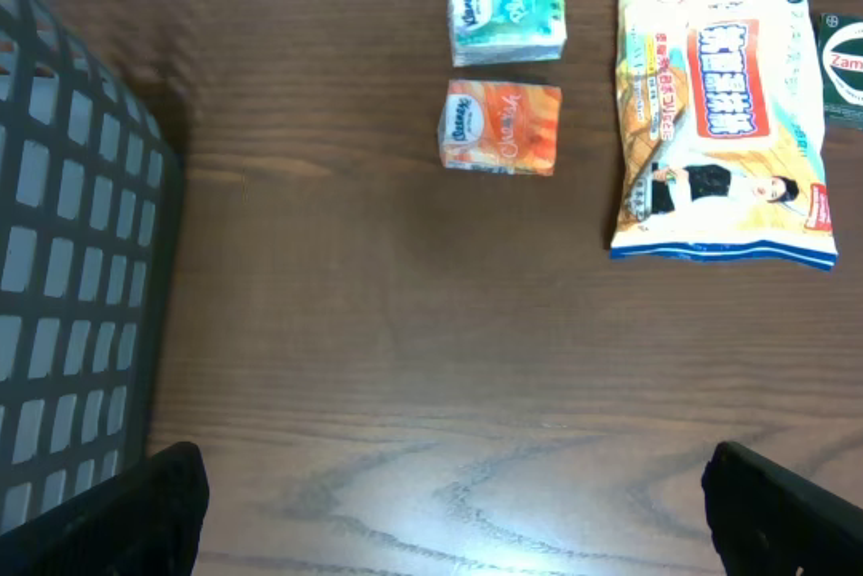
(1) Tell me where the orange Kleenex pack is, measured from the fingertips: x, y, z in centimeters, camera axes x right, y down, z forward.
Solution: (3.3, -14.3, 23.0)
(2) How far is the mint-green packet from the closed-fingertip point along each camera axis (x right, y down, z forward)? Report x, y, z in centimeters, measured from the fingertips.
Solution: (3.5, -19.8, 23.4)
